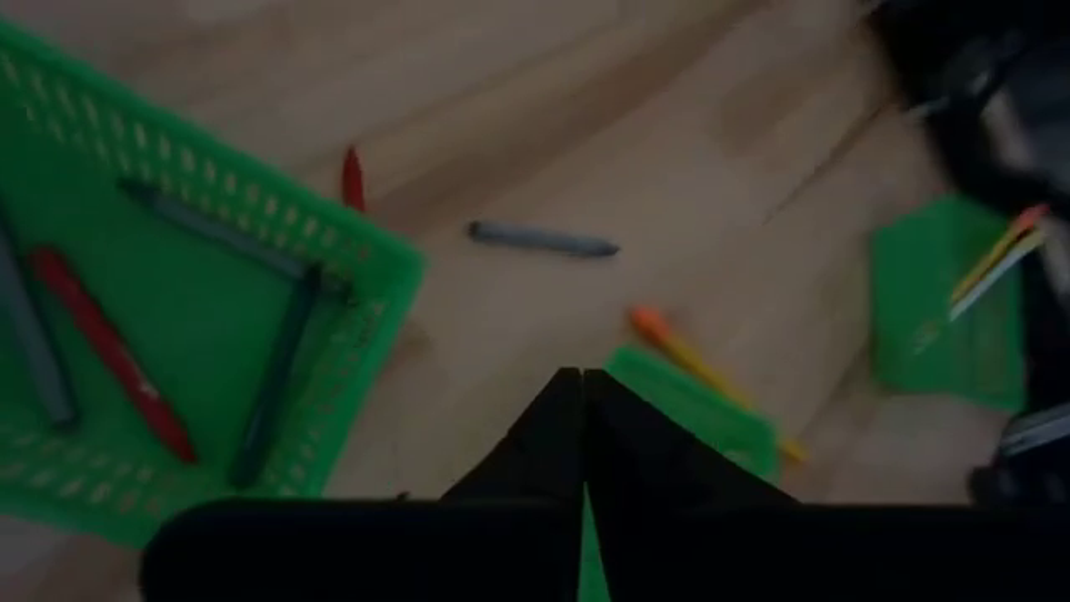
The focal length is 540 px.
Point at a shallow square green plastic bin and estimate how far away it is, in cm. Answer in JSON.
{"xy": [184, 318], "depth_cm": 20.4}
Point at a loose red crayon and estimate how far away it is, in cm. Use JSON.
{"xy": [350, 176], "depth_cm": 24.1}
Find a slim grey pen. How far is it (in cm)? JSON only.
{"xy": [542, 243], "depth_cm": 28.8}
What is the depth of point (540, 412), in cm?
8.3
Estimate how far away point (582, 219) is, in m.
0.30
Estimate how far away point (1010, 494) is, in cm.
49.8
